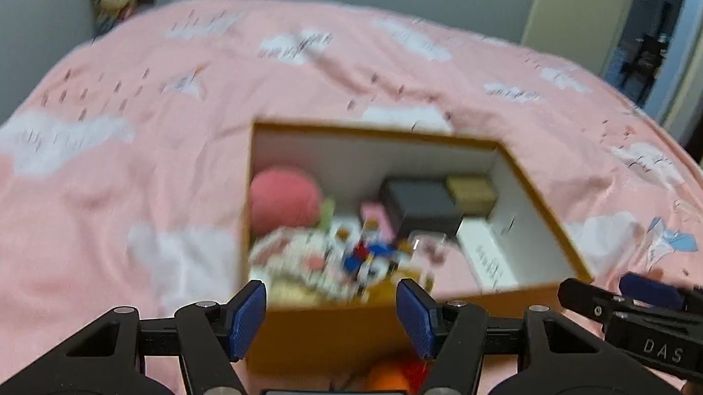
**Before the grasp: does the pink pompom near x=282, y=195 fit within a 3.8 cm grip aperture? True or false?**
False.

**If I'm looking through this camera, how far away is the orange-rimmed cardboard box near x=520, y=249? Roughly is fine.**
38 cm.

